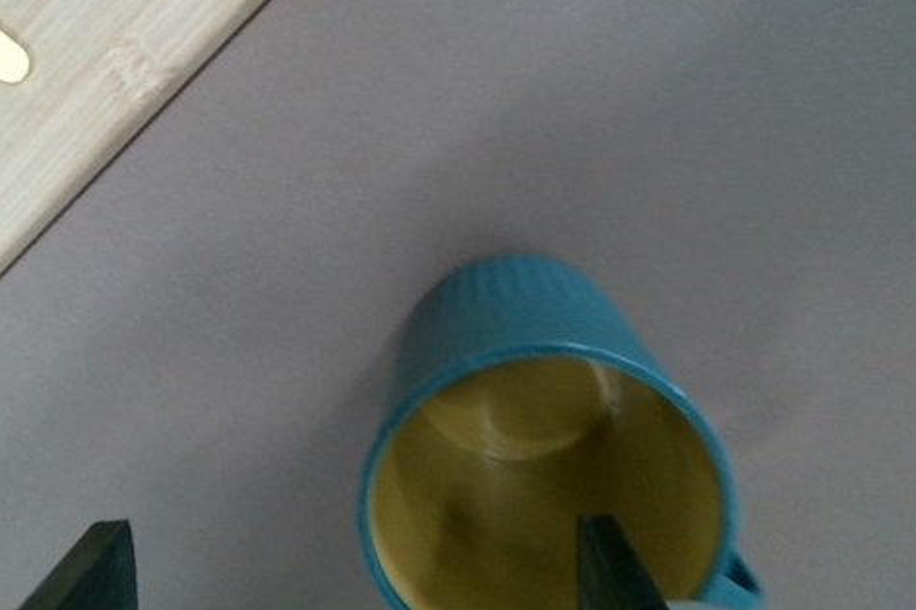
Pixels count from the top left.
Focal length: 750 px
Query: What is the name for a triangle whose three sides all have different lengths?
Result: A scalene triangle
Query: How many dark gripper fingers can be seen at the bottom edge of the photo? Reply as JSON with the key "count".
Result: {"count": 2}
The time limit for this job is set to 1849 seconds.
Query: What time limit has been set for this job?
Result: The time limit is 1849 seconds.
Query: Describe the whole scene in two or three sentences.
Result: A blue mug with a yellowish interior sits on a plain grey surface, seen from above. The corner of a pale wooden board or tray shows at the top left. The rest of the surface is bare apart from soft shadows.
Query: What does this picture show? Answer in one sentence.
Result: It shows an empty blue mug with a mustard-yellow inside on a grey surface, with a piece of pale wood in one corner.
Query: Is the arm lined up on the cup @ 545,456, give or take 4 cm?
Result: no
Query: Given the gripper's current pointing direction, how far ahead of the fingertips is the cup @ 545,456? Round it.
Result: 8 cm
